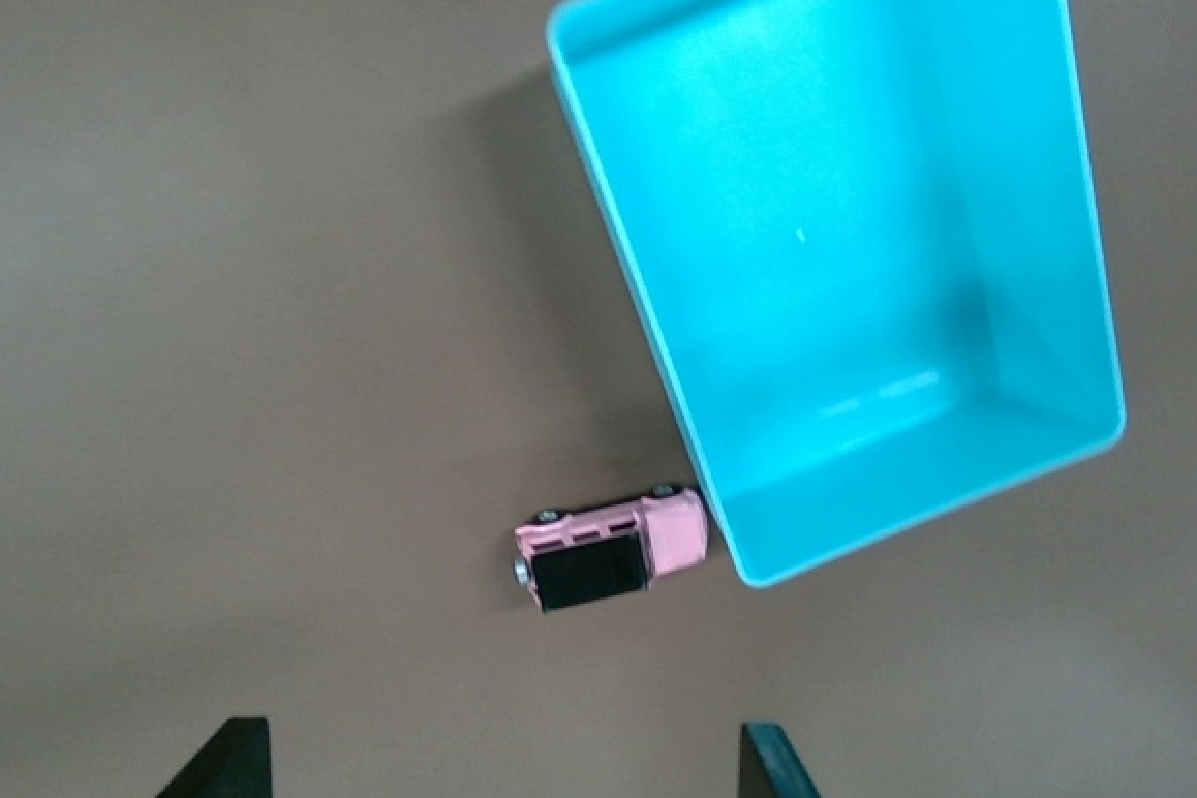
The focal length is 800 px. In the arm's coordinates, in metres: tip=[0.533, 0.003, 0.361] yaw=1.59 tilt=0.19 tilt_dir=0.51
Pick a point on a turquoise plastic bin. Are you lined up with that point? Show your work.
Turquoise plastic bin: pixel (834, 145)
Where the gripper would land: (490, 386)
Gap right in the picture ≈ 0.213 m
Gap up in the picture ≈ 0.143 m
Picture right, in the arm's axes = (cos(yaw), sin(yaw)) = (cos(1.59), sin(1.59)) = (-0.019, 1.000)
Picture up, in the arm's axes = (-sin(yaw), cos(yaw)) = (-1.000, -0.019)
Move = gap right × picture right + gap up × picture up = 0.213 × (-0.019, 1.000) + 0.143 × (-1.000, -0.019) = (-0.147, 0.210) m
Goal = tip + move = (0.533, 0.003) + (-0.147, 0.210) = (0.386, 0.213) m
Distance to move = √((-0.147)² + 0.210²) = 0.256 m
Lined up (within 0.02 m)? 0.256 ≥ 0.02, so no
